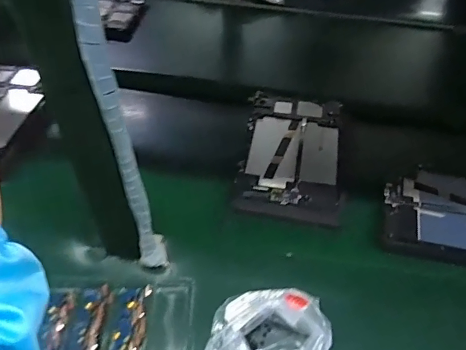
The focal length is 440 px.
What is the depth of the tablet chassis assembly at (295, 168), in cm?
67.3
